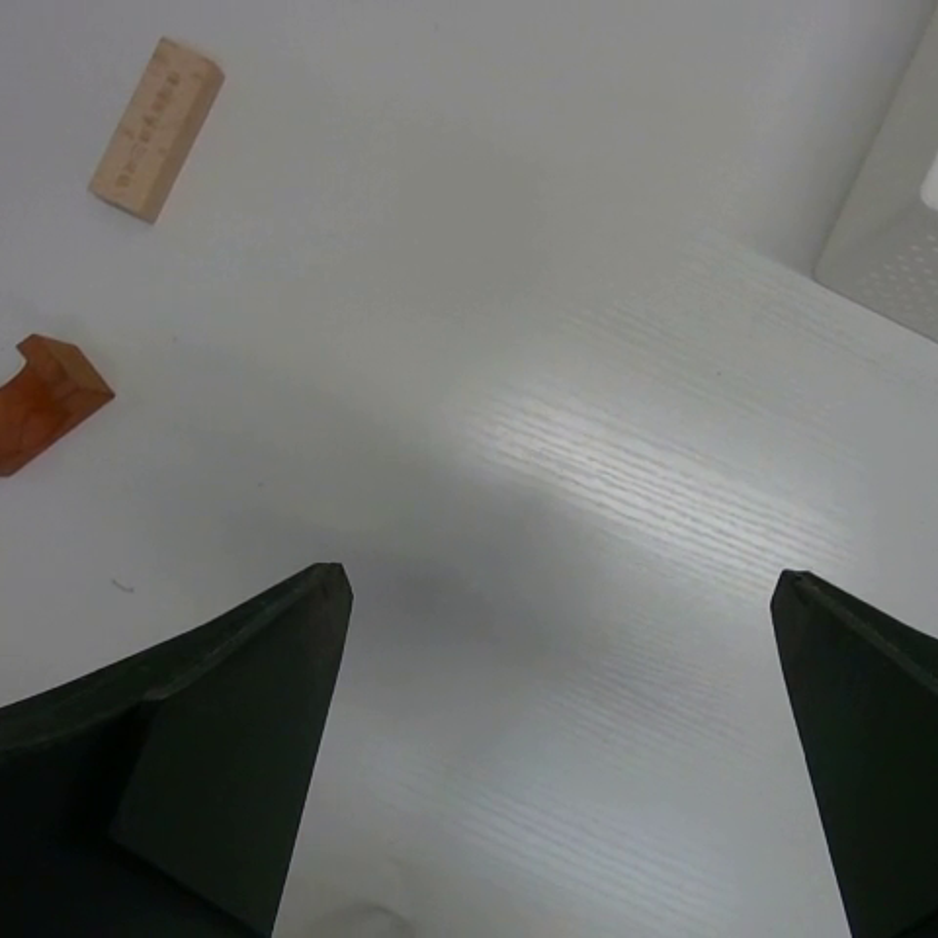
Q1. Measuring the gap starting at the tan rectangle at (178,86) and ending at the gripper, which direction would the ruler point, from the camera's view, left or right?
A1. right

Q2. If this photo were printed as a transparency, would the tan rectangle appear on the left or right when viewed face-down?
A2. right

